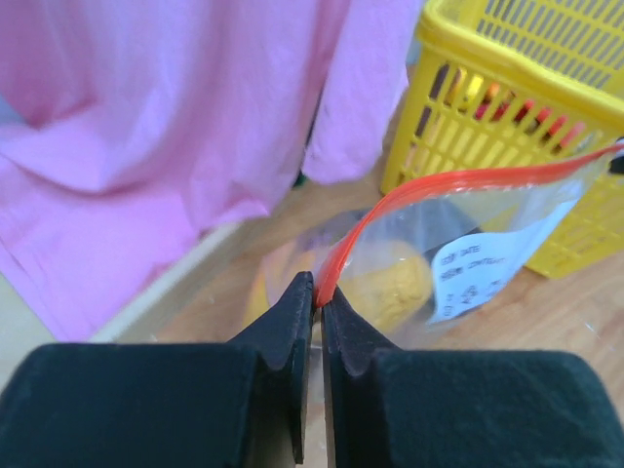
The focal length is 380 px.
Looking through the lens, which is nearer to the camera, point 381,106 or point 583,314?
point 381,106

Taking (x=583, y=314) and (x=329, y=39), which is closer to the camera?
(x=329, y=39)

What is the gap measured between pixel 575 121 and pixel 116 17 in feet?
1.250

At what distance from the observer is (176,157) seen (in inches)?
15.70

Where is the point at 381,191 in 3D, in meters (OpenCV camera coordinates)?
(0.085, -0.061, 0.511)

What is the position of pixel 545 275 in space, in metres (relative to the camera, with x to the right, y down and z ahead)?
(0.289, 0.048, 0.480)

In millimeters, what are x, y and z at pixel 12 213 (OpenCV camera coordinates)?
(-309, -25, 379)

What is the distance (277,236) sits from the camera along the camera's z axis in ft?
1.476

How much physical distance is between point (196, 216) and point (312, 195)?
6.04 inches

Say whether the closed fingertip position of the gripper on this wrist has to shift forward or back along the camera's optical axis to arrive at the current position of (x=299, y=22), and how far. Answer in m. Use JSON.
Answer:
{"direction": "forward", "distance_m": 0.094}

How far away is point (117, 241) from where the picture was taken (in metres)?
0.396

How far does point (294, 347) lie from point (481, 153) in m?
0.366

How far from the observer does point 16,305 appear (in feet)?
1.132

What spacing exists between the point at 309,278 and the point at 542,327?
0.417 m

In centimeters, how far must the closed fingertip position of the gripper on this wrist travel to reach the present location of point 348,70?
15.1

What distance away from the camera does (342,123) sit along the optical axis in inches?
10.14

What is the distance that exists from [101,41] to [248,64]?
0.511 ft

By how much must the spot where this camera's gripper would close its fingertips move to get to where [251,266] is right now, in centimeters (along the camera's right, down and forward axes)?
(-7.3, 1.4, 27.1)

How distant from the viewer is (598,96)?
287mm

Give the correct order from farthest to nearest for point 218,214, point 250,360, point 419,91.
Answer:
point 218,214 → point 419,91 → point 250,360

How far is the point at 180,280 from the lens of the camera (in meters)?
0.346

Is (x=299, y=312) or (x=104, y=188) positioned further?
(x=104, y=188)

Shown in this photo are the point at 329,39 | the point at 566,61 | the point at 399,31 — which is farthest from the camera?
the point at 566,61

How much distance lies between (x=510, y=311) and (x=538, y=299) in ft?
0.161

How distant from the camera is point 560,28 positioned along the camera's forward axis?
614 millimetres

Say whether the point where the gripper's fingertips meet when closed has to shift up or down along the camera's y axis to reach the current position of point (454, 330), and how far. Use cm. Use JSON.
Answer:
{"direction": "down", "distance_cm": 8.5}

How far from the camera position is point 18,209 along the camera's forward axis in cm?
38.3
